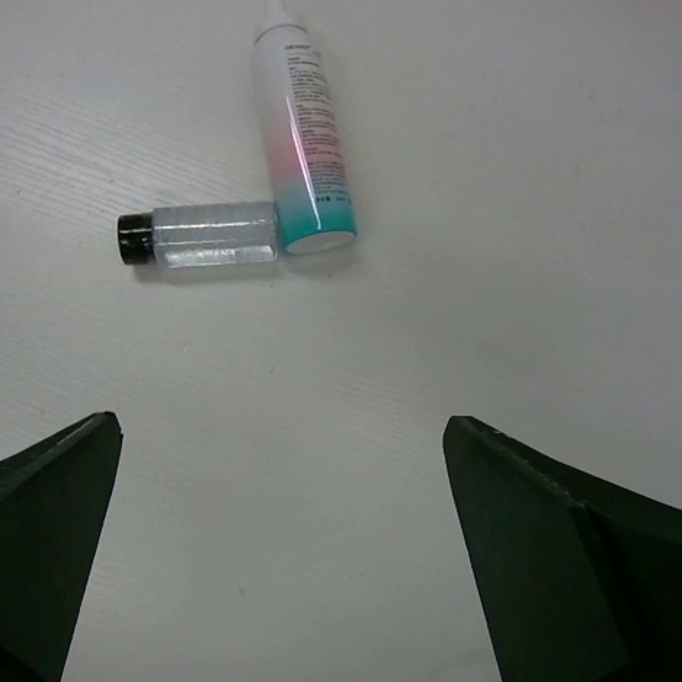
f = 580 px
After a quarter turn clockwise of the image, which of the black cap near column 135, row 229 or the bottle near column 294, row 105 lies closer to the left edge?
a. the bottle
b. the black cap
b. the black cap
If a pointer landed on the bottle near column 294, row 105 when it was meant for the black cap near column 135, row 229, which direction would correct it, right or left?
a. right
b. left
b. left
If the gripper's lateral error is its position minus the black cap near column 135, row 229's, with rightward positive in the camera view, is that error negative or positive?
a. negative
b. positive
b. positive
